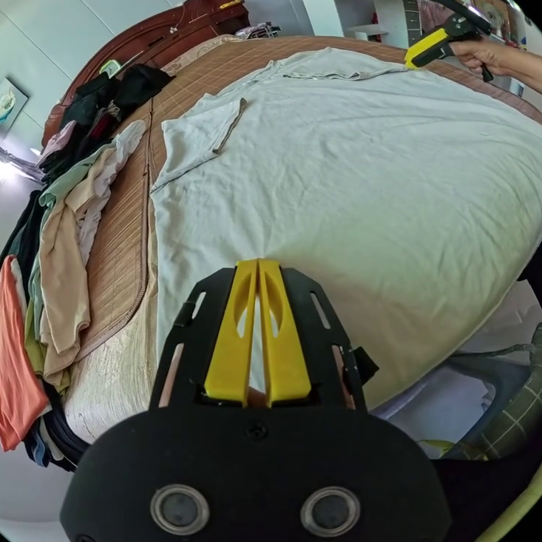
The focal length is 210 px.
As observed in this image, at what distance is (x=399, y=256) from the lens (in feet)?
0.427

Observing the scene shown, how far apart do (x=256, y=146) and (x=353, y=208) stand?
0.596ft

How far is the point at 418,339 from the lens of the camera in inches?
4.40

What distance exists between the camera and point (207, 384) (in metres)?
0.060

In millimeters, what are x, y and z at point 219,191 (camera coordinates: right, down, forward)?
(-64, -102, 249)

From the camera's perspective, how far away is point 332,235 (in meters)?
0.162

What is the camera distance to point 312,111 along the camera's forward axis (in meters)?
0.262

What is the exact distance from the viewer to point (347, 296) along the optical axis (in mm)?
135

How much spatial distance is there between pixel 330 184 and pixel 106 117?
156.0 centimetres

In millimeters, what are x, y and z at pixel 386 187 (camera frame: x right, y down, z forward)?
(104, -74, 163)

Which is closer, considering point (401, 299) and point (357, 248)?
point (401, 299)

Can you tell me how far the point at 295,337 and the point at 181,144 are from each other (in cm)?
42.8

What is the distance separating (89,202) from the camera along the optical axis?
0.357m

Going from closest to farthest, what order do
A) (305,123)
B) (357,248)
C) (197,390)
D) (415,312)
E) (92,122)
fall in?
1. (197,390)
2. (415,312)
3. (357,248)
4. (305,123)
5. (92,122)

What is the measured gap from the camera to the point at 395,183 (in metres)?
0.160

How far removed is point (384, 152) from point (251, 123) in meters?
0.225

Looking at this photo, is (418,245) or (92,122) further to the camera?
(92,122)

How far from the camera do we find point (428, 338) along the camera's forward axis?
110 mm

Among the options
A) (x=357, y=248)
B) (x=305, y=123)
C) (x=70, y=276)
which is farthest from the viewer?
(x=70, y=276)

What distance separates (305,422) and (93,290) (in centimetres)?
42.3

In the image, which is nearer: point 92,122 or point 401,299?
point 401,299

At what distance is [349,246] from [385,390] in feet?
0.344

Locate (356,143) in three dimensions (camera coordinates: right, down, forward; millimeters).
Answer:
(102, -146, 204)
